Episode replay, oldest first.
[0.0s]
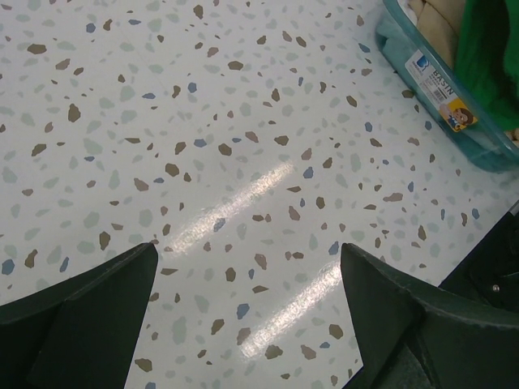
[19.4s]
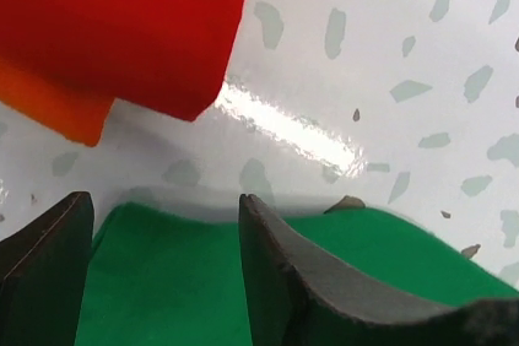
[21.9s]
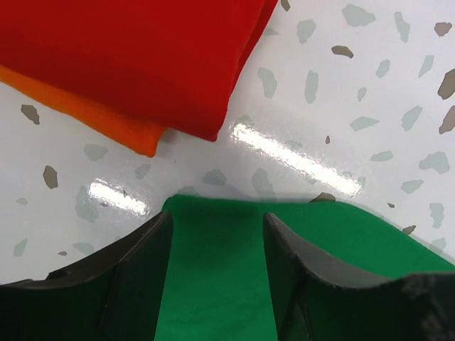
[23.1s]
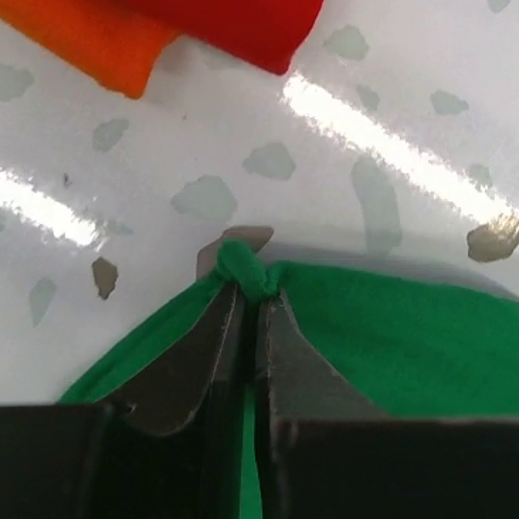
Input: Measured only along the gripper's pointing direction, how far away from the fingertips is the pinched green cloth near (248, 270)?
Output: 6 millimeters
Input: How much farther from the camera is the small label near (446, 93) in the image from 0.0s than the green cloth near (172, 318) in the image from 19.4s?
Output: 224 millimeters
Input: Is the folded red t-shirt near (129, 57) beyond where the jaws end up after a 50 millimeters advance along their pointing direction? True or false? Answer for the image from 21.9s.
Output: false
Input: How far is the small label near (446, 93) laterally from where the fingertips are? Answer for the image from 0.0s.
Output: right: 251 millimeters
